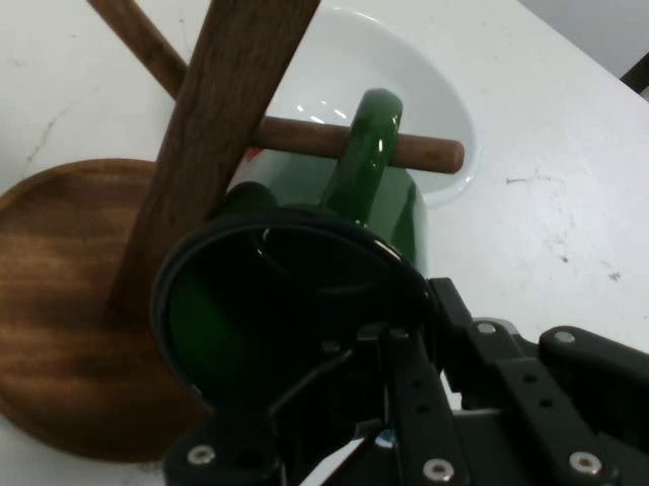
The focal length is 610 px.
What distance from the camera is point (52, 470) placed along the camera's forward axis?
0.742ft

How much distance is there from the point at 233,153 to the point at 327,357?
5.6 centimetres

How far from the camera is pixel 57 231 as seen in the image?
0.790 ft

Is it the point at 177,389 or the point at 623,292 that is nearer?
the point at 177,389

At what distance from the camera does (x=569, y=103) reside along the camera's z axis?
1.826ft

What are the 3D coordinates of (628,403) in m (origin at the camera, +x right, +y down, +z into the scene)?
(0.064, 0.034, 0.131)

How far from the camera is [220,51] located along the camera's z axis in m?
0.132

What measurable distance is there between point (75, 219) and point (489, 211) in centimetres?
27.6

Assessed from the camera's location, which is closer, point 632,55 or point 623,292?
point 623,292

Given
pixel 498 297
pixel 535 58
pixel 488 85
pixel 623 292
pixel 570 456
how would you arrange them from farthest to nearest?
pixel 535 58
pixel 488 85
pixel 623 292
pixel 498 297
pixel 570 456

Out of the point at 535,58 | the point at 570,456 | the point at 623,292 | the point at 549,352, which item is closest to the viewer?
the point at 570,456

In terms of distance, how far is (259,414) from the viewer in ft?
0.394

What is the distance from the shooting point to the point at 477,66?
0.518m

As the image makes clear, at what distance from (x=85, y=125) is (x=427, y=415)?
26.4cm

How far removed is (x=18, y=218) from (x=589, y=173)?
0.433 meters

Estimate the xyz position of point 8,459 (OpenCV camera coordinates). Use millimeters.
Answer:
(-114, 78, 222)

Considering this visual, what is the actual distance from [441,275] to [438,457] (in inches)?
10.97

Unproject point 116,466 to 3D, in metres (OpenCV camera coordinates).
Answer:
(-0.079, 0.085, 0.235)

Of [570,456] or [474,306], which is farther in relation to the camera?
[474,306]

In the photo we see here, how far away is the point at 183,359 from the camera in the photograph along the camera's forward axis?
19.4 centimetres

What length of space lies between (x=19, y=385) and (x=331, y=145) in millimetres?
143

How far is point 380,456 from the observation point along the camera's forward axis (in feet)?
0.358

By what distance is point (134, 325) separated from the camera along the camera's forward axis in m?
0.235
